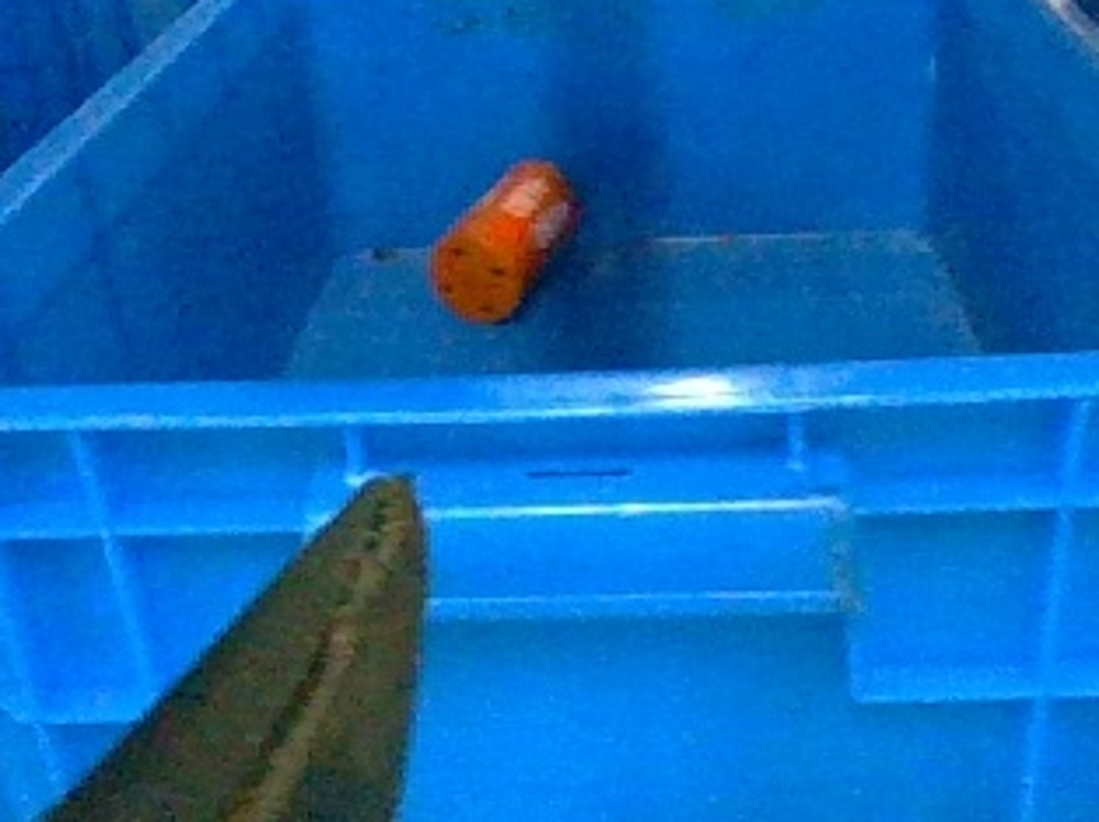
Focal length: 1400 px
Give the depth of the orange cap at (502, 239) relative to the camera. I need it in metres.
The camera is 0.603 m from the orange cap at (502, 239).

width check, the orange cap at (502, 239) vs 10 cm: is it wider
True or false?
False.

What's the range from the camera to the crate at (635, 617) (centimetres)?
Roughly 28.1 cm.

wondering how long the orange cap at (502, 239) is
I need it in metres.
That's around 0.082 m.

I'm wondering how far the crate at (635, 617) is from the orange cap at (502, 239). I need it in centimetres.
Just about 33.8 cm.

